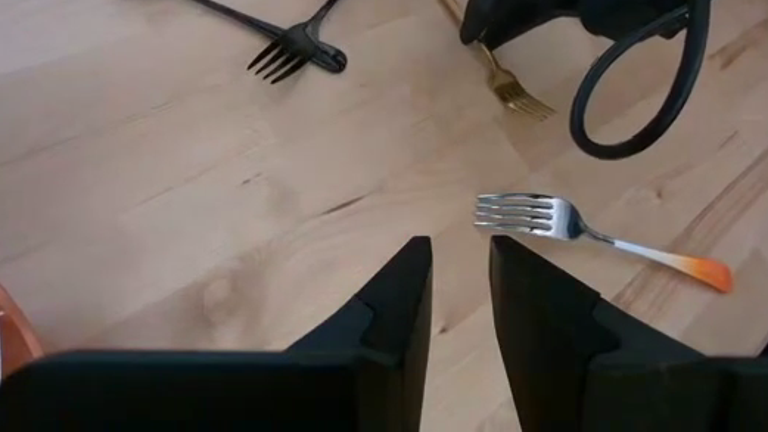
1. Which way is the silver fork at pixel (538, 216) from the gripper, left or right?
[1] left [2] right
2
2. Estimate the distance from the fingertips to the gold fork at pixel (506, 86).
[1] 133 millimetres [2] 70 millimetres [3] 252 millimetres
3
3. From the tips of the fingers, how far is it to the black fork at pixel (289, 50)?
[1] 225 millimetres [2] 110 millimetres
1
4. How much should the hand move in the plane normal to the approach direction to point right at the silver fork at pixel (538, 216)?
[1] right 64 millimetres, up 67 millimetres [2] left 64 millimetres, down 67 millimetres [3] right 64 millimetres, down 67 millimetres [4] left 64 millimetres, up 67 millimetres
3
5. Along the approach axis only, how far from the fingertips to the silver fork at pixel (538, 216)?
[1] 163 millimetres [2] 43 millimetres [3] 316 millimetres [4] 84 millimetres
1
